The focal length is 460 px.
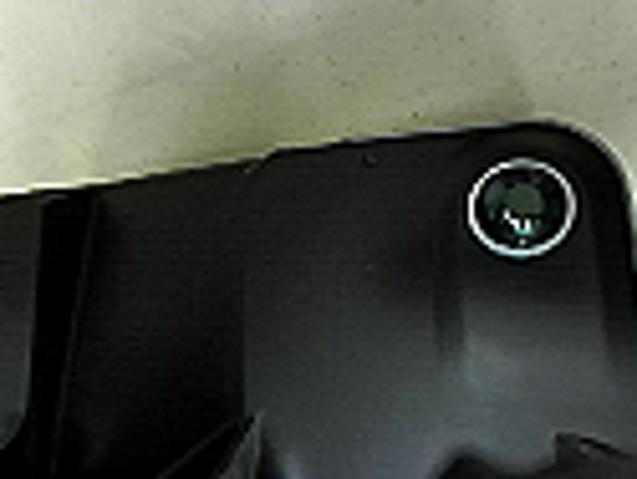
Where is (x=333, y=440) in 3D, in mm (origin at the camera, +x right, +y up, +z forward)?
(9, -120, 275)

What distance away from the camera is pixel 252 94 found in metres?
0.650

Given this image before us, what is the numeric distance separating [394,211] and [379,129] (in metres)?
0.332

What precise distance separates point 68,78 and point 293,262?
668 millimetres

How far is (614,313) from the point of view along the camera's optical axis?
23.8 cm

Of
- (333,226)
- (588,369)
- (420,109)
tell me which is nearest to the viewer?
(588,369)

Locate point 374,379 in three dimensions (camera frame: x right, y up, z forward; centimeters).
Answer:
(3.3, -8.4, 27.4)

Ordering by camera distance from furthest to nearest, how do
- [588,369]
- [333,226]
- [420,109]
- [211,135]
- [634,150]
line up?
1. [211,135]
2. [420,109]
3. [634,150]
4. [333,226]
5. [588,369]

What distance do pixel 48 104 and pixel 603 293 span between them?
846mm

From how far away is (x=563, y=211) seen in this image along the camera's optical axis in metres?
0.245

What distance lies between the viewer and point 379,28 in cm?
59.3

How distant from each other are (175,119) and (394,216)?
1.676ft

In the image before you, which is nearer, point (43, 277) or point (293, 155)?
point (293, 155)

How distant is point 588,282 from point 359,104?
418mm

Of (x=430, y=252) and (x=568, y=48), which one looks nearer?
(x=430, y=252)

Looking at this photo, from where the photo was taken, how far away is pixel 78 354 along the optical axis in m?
0.403

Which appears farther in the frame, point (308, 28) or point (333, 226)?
point (308, 28)

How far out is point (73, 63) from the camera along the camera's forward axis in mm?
764

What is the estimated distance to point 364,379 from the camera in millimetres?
275

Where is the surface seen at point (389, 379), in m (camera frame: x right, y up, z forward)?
(0.042, -0.083, 0.271)

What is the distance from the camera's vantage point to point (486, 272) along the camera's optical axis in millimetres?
260

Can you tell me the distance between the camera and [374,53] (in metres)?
0.595

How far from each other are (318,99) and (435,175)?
382 mm
